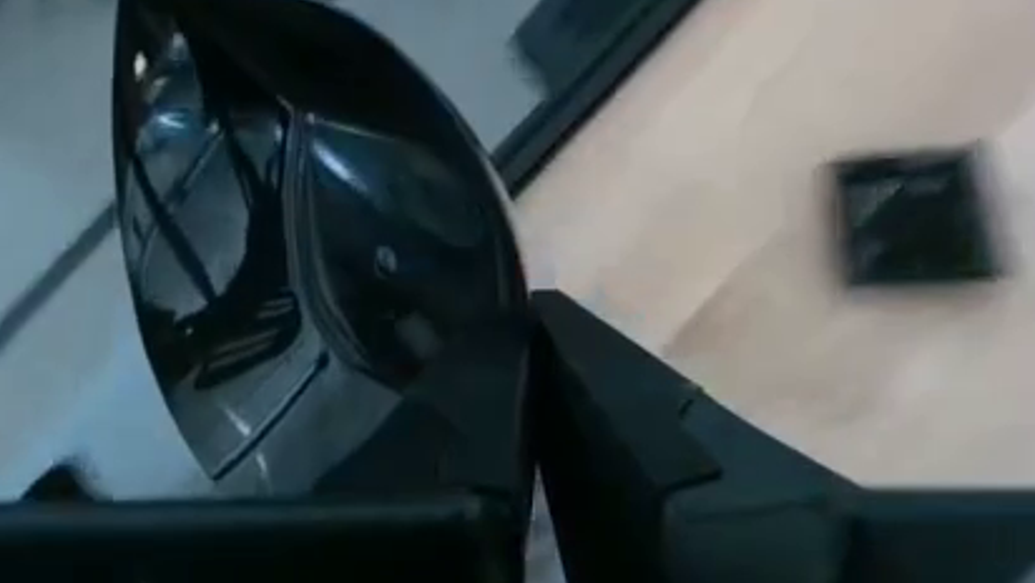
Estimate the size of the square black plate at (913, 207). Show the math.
True size ~ 5.9 cm
Edges: (911, 154), (920, 282)
Size in the image = sqrt((920 - 911)**2 + (282 - 154)**2) = 128 px
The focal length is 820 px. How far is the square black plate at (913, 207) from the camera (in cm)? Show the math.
Distance = focal length * true size / size in the image = 820 * 5.9 / 128 = 37.8 cm
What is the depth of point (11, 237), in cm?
188.3
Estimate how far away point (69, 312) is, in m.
1.71
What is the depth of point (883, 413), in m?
0.34
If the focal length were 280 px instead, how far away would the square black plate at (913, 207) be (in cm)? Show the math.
Distance = focal length * true size / size in the image = 280 * 5.9 / 128 = 12.9 cm
